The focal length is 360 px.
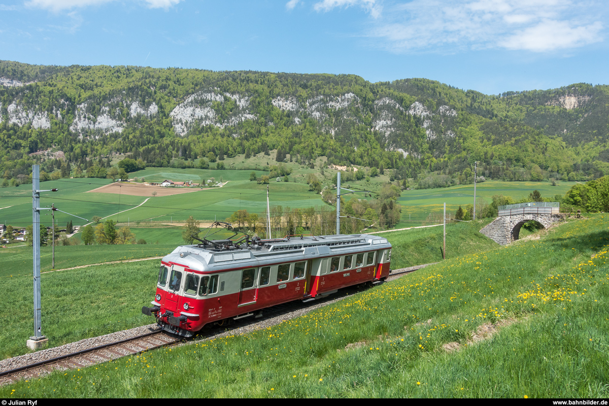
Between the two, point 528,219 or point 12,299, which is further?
point 528,219

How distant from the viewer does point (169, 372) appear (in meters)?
8.77

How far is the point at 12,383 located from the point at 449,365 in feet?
39.6

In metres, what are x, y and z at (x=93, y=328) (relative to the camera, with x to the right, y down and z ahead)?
(-9.67, 5.76, 16.31)

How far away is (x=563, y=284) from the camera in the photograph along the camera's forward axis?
36.5 ft

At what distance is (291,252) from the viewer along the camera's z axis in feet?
61.3

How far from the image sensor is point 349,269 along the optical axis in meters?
22.9

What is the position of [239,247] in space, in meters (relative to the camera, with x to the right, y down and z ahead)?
(-3.11, 2.16, 17.11)

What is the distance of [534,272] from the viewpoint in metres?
15.7

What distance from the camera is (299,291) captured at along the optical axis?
19297 mm

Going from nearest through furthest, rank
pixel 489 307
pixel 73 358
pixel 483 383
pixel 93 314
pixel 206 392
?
pixel 483 383 → pixel 206 392 → pixel 489 307 → pixel 73 358 → pixel 93 314

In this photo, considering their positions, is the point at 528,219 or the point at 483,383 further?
the point at 528,219

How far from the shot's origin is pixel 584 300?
818 cm

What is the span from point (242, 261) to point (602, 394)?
13.5 meters

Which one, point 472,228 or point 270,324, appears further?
point 472,228

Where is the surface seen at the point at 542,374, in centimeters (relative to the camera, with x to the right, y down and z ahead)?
(317, 229, 475)

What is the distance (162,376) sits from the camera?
8.31 m

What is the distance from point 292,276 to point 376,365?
39.6ft

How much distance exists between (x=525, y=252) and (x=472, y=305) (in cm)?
1164

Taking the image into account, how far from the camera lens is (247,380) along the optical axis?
25.5 feet

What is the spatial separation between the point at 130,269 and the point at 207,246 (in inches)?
825

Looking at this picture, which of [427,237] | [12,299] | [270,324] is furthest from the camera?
[427,237]

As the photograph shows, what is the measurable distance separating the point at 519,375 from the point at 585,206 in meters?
89.7
